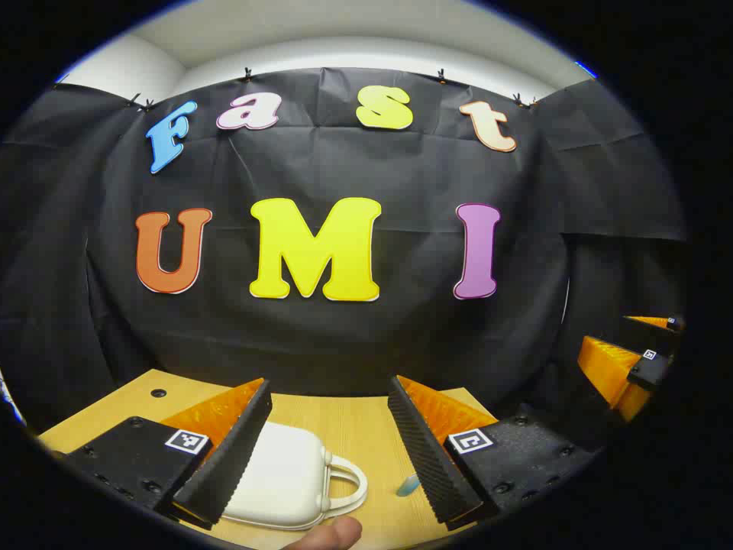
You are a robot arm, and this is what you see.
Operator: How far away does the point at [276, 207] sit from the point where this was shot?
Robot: 58.1cm
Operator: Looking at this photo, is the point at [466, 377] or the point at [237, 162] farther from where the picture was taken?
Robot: the point at [466, 377]
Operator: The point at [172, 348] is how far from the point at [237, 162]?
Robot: 68.9cm
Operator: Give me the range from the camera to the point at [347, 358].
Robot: 63.1cm
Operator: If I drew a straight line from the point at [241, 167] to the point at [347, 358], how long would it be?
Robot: 68.3cm
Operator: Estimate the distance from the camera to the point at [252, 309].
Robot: 58.8cm
